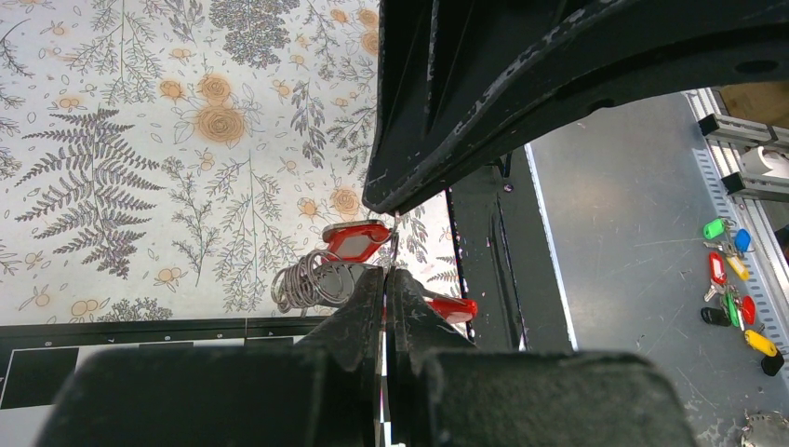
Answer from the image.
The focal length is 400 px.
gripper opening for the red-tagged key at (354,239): 2.4 cm.
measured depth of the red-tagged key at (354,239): 16.0 cm.
